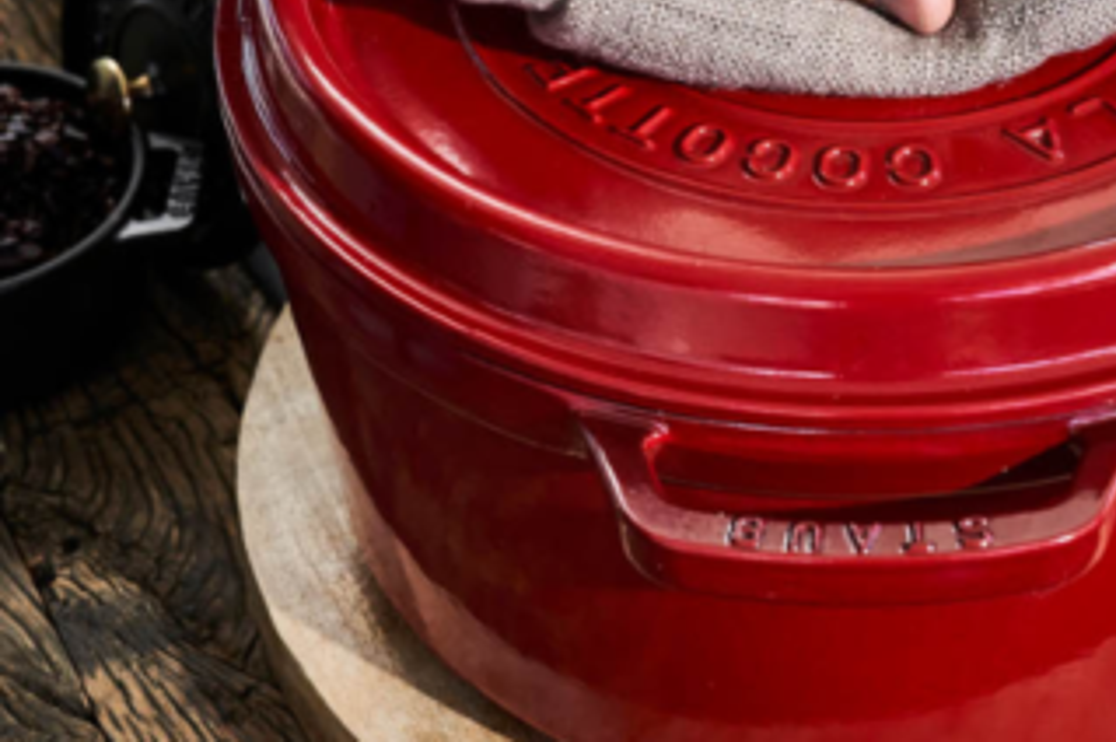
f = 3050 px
Input: please estimate depth for the red cocotte lid
Options: 0.610 m | 1.310 m | 6.041 m | 2.813 m
Output: 0.610 m
Input: The spot at pixel 484,558 nearer to the lens than the spot at pixel 64,502?
Options: Yes | No
Output: Yes
Input: From the spot at pixel 634,40, how far is the pot handle seen at 865,544?
Options: 0.208 m | 0.062 m | 0.113 m | 0.383 m
Output: 0.113 m
Input: Distance of the pot handle seen at 865,544 from the lens?
Options: 0.381 m | 0.585 m
Output: 0.585 m
Input: How far is the spot at pixel 827,85 from me, looking through this camera?
Options: 0.623 m | 5.694 m | 2.724 m | 1.303 m
Output: 0.623 m
Input: How much is the distance from the red cocotte lid seen at 935,190 to the spot at pixel 827,85?
Options: 0.060 m | 0.033 m | 0.107 m | 0.019 m
Output: 0.033 m
Input: Estimate depth: the spot at pixel 634,40.
Options: 0.301 m | 0.071 m | 0.146 m | 0.618 m
Output: 0.618 m
Input: How far is the spot at pixel 484,558 from the spot at pixel 64,502?
Options: 0.182 m | 0.100 m
Output: 0.182 m
